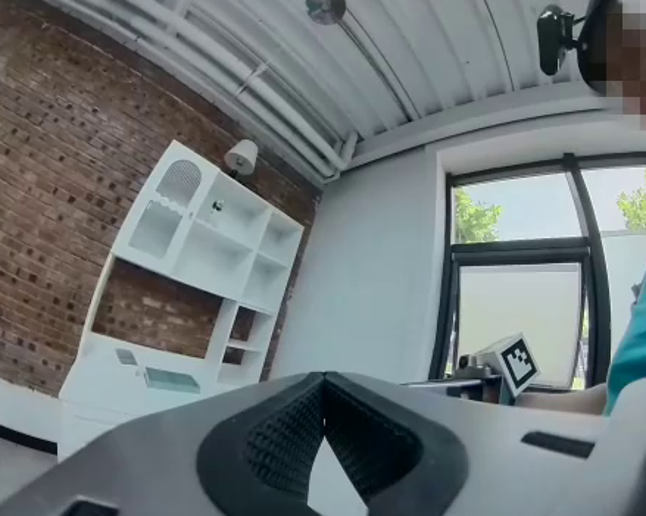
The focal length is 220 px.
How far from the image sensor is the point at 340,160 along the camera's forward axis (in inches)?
66.79

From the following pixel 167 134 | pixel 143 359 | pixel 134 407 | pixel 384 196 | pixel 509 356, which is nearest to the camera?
pixel 509 356

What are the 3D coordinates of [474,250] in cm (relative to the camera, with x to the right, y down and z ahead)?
(98.3, -5.6, 128.5)

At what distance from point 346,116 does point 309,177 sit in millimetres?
633

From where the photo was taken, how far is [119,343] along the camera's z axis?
91.5 cm

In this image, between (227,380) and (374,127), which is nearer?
(227,380)

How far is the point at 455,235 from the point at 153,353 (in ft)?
6.835

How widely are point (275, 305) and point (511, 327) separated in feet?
4.828

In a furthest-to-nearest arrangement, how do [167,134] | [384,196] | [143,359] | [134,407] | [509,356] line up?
[384,196] → [167,134] → [143,359] → [134,407] → [509,356]

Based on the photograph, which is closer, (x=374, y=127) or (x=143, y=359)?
(x=143, y=359)

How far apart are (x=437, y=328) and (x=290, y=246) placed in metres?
1.105

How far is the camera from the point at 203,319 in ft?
4.329

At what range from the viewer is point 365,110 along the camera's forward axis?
162.7 centimetres

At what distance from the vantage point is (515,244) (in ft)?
3.691

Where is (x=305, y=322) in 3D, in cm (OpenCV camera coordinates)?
(-13.7, 50.2, 166.8)

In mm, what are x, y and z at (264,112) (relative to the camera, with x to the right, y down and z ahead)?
(-408, -1027, 1387)

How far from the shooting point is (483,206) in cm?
140.8

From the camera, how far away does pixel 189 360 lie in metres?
1.172

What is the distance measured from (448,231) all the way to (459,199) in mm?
384

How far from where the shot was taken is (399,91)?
4.473ft

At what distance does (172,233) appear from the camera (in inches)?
37.96

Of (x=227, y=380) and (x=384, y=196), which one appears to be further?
(x=384, y=196)

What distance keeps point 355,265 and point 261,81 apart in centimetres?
138.2
